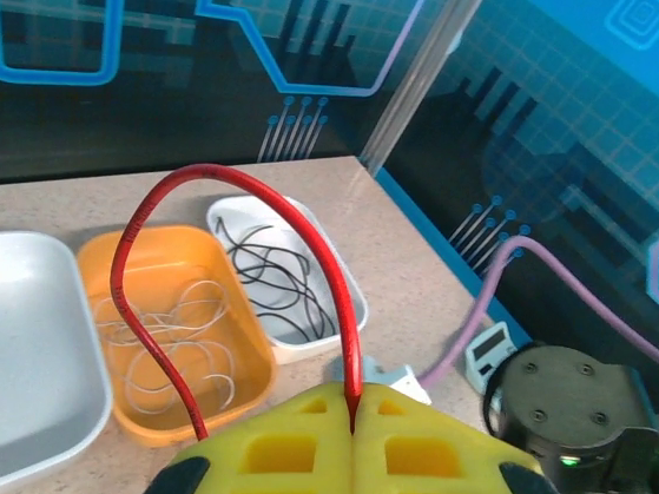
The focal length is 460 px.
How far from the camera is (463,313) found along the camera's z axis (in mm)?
774

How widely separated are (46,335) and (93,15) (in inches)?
13.74

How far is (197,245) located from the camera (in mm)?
585

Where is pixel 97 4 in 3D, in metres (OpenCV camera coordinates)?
(-0.253, -0.264, 0.501)

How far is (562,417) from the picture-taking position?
8.36 inches

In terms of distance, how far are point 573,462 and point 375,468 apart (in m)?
0.194

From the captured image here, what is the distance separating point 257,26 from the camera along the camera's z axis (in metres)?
0.627

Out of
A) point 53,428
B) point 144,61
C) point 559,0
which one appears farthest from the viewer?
point 559,0

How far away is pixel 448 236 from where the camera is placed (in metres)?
0.908

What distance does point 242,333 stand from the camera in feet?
1.778

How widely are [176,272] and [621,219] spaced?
63.9cm

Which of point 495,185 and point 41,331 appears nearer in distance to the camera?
point 41,331

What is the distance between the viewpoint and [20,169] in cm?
59.6

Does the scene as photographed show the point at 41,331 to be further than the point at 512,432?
Yes

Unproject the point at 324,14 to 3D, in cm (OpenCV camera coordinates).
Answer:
(-0.7, -34.2, 67.0)

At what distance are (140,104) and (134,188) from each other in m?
0.121

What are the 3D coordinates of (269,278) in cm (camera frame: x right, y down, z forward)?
(-8.4, 4.5, 65.3)

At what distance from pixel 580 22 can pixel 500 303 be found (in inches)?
18.82

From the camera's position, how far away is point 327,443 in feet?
0.223

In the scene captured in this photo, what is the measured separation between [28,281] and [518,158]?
0.724 meters

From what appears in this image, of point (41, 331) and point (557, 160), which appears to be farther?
point (557, 160)

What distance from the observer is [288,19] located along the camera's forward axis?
64.3 cm

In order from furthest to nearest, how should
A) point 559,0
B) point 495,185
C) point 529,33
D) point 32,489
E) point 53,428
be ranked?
point 495,185 → point 529,33 → point 559,0 → point 53,428 → point 32,489
